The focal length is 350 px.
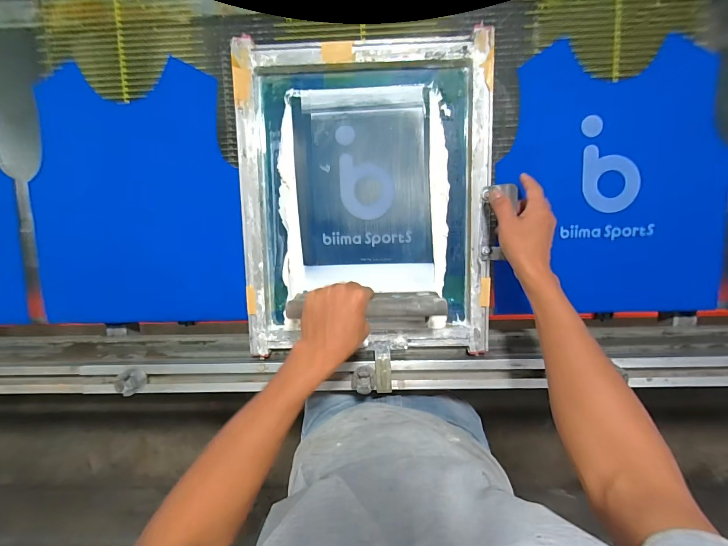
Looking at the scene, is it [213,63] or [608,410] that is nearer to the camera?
[608,410]

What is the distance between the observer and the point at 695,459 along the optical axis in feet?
4.252

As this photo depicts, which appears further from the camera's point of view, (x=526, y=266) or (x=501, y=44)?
(x=501, y=44)

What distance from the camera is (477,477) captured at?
41.0 centimetres

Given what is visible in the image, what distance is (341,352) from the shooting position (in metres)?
0.423

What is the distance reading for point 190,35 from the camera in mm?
555

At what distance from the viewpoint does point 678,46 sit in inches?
20.63

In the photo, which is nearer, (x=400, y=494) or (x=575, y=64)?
(x=400, y=494)

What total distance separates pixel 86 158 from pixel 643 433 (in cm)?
86.9

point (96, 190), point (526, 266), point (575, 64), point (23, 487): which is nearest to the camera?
point (526, 266)

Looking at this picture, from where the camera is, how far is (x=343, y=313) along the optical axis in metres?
0.434

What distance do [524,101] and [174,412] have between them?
159.2 centimetres

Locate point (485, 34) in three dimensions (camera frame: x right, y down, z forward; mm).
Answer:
(179, -352, 512)

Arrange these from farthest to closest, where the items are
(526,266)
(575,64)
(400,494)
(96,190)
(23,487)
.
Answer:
(23,487) → (96,190) → (575,64) → (526,266) → (400,494)

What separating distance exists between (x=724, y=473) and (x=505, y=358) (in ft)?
4.565

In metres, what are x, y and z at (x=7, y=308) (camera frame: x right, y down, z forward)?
(-0.948, 0.095, 0.924)

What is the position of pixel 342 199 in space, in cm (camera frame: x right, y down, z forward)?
(-3.6, -12.3, 58.0)

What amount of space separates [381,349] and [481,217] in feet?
0.873

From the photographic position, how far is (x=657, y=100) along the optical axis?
1.737 feet

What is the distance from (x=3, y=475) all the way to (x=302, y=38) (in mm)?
2082

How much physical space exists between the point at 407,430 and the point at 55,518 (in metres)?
1.859

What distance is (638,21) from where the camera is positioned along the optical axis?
0.522 metres

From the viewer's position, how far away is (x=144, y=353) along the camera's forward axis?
61.8 cm
